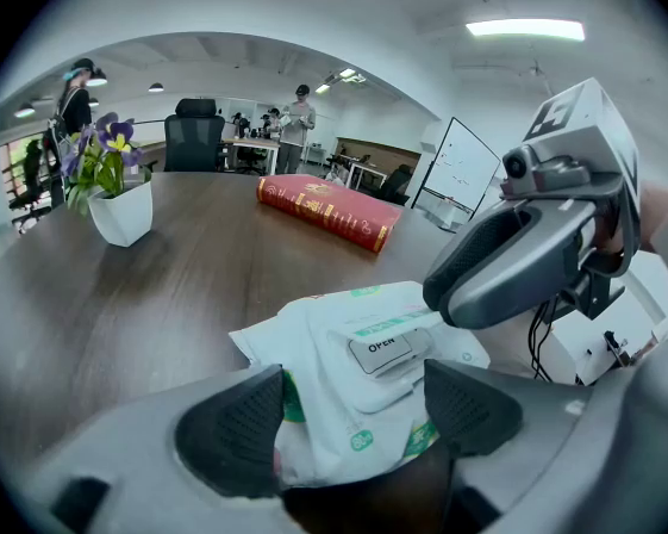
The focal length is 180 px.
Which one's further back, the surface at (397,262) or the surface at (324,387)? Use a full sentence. When the surface at (397,262) and the surface at (324,387) are compared by camera distance, the farther is the surface at (397,262).
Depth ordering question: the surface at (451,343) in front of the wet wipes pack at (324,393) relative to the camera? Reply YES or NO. NO
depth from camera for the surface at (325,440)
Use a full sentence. The scene depth at the surface at (325,440) is 2.5 inches.
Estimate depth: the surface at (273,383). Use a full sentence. The surface at (273,383) lies at roughly 2.8 inches from the camera.
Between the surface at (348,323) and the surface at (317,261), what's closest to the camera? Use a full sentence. Of the surface at (348,323) and the surface at (317,261), the shallower in depth is the surface at (348,323).
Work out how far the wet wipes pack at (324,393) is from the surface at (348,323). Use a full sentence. The distance separating the wet wipes pack at (324,393) and the surface at (348,323) is roughly 2.0 inches.
